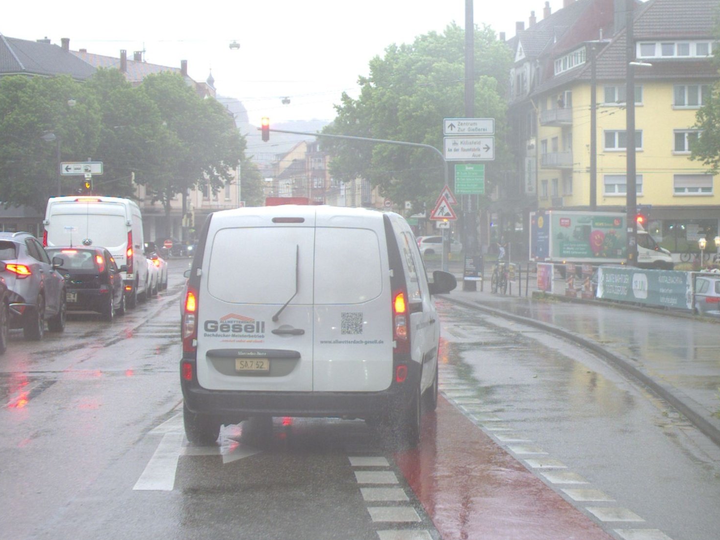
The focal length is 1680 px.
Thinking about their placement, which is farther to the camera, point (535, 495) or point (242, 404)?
point (242, 404)

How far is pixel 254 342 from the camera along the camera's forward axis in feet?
38.1

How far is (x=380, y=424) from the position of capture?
38.4 ft

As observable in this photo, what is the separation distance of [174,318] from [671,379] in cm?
804

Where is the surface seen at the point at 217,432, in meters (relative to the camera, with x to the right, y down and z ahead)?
(-1.02, 1.15, 12.01)

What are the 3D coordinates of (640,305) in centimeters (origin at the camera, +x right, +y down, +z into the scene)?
(594, 75, 3550)

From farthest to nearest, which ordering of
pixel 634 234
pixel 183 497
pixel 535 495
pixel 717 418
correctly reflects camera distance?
pixel 634 234
pixel 717 418
pixel 183 497
pixel 535 495

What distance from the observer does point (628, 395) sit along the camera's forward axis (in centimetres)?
1720

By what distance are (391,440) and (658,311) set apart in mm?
22941

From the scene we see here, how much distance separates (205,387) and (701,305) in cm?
2102

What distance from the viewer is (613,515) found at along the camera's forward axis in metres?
9.48

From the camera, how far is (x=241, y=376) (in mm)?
11610

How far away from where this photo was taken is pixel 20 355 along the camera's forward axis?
2213 cm

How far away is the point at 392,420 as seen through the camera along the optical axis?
1157cm

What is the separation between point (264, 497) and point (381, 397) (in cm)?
105

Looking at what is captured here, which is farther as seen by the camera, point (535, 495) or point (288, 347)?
point (288, 347)

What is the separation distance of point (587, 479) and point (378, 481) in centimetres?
139

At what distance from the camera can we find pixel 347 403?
11526mm

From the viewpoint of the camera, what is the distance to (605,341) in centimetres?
2498

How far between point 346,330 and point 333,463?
92 cm

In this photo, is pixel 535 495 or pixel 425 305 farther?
pixel 425 305

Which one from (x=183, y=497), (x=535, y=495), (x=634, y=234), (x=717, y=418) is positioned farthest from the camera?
(x=634, y=234)

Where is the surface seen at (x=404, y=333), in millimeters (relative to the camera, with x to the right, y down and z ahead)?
(306, 434, 11538)
